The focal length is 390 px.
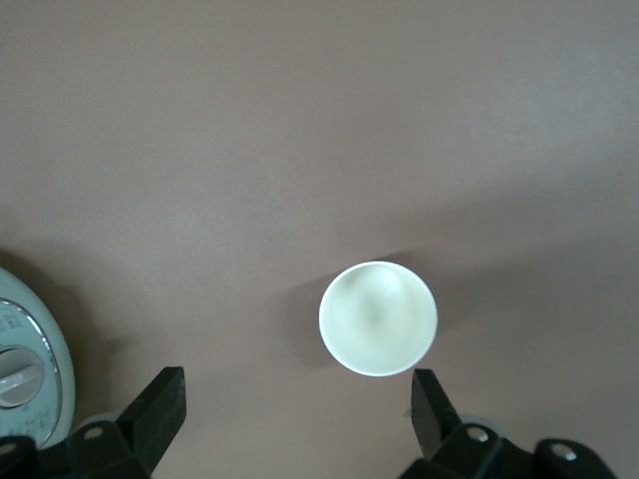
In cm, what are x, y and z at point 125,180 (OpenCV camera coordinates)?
(-17.6, -5.7, 34.3)

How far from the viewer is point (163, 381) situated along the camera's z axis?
0.14 metres

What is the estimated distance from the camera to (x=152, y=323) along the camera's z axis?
34.8 cm

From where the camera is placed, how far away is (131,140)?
34.0 centimetres

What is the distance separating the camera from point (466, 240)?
32.8 cm

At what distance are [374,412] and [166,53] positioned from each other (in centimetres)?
36.4

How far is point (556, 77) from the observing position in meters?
0.32

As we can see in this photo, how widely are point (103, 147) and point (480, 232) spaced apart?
0.34 metres

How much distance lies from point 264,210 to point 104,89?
0.18 metres

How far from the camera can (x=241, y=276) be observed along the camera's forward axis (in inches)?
13.43

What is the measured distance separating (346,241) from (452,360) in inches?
5.43

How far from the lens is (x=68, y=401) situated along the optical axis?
0.32 m

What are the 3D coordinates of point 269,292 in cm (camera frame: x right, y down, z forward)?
(-4.7, 4.3, 34.0)

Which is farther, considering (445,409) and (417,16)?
(417,16)

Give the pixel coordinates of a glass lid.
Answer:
[21, 368]

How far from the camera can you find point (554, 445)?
0.326 feet

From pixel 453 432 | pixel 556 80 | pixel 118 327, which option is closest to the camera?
pixel 453 432

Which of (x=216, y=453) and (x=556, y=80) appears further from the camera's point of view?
(x=216, y=453)
